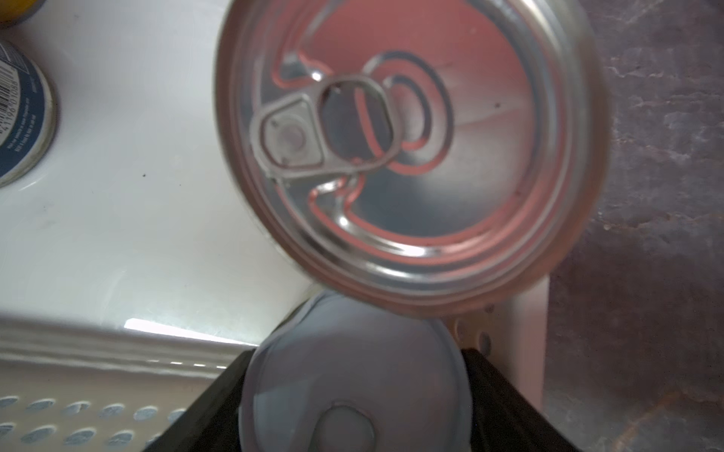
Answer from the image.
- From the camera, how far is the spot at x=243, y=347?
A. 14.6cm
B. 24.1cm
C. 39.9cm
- A
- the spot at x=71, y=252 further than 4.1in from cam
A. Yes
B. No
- A
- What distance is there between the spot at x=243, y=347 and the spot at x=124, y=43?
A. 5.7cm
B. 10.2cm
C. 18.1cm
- C
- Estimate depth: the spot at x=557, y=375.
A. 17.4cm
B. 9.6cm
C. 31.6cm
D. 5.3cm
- A
